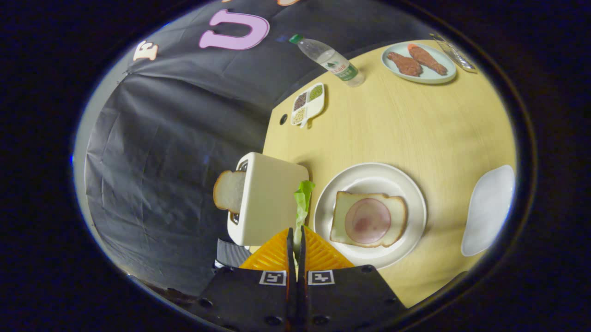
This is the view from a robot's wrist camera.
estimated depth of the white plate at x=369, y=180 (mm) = 249
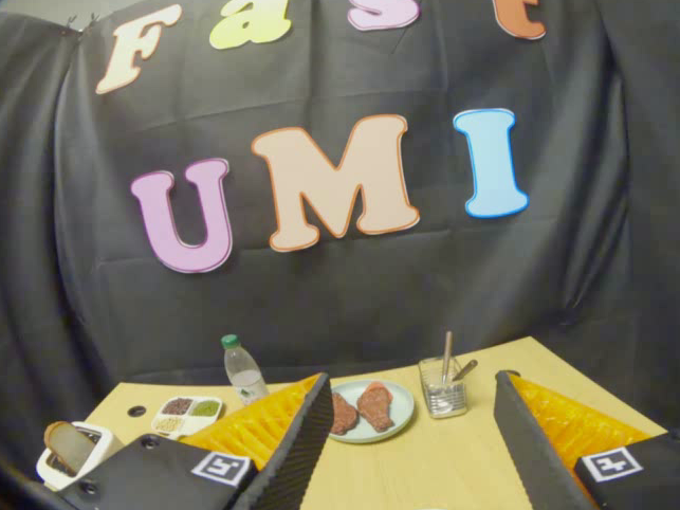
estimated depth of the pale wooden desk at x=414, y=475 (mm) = 428
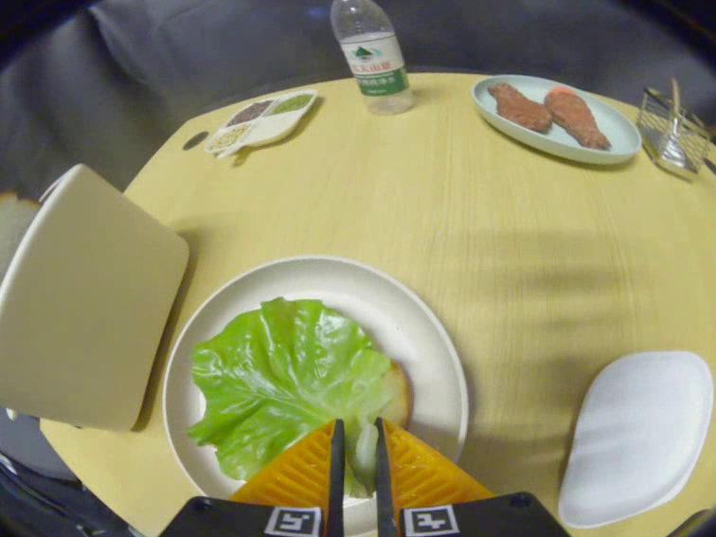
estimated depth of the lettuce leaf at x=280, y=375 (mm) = 166
